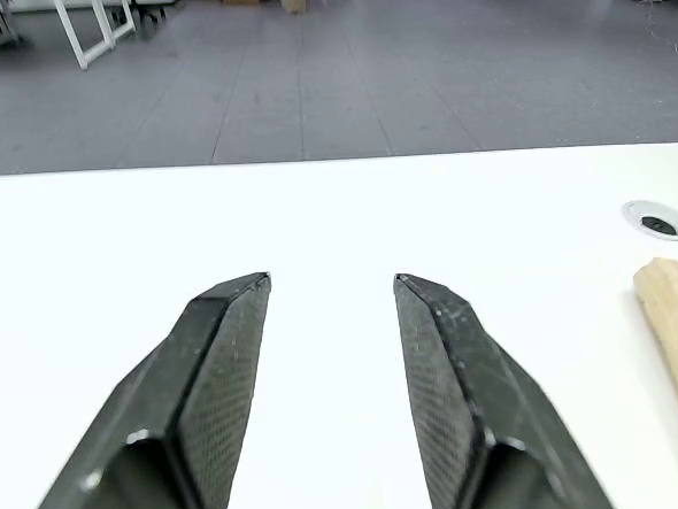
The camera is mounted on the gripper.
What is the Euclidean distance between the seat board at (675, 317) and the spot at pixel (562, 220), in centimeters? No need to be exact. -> 13
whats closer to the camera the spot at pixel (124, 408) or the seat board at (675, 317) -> spot at pixel (124, 408)
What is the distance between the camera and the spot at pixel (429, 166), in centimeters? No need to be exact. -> 38
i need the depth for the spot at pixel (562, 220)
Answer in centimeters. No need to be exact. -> 31
